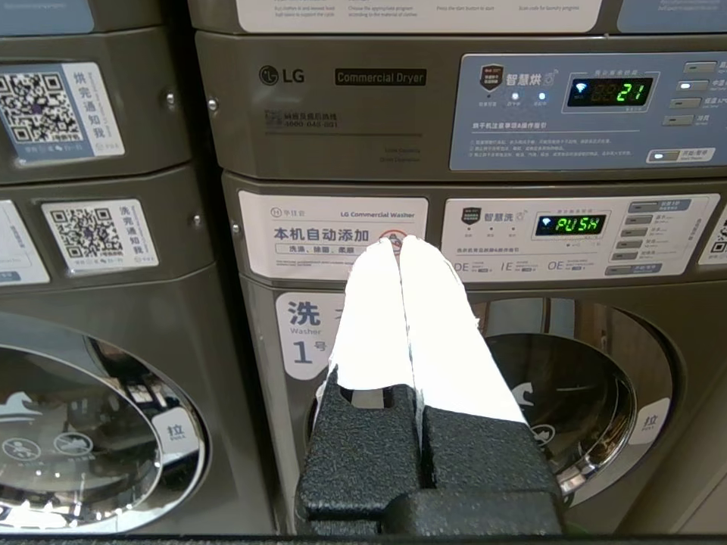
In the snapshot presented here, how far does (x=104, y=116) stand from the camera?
439 mm

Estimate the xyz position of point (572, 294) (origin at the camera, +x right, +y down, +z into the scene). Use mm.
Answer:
(234, 24, 555)

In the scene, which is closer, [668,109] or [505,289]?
[668,109]

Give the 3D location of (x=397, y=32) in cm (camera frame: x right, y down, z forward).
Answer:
(2.7, -18.9, 38.5)

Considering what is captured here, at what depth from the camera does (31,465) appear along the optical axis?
73.8cm

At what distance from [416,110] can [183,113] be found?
226 mm

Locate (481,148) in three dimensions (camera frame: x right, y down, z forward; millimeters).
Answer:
(105, -111, 442)

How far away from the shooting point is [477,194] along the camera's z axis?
473 mm

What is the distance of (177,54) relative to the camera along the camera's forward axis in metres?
0.446

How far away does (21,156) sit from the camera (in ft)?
1.478

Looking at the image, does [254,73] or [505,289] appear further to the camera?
[505,289]

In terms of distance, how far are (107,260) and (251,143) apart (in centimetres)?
22.1

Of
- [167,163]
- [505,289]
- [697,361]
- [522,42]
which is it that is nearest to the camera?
[522,42]

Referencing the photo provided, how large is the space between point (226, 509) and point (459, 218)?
0.707 m

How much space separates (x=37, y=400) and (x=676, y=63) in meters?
0.833

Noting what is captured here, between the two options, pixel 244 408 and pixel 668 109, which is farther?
pixel 244 408

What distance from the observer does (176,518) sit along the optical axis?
2.804 ft

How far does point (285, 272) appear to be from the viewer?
536 mm

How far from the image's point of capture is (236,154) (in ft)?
1.523

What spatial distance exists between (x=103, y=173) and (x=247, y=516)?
70.6 centimetres

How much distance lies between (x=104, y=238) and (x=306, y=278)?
21.7 centimetres

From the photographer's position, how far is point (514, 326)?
0.594 meters

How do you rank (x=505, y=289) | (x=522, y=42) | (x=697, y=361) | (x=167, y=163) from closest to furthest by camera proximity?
(x=522, y=42), (x=167, y=163), (x=505, y=289), (x=697, y=361)
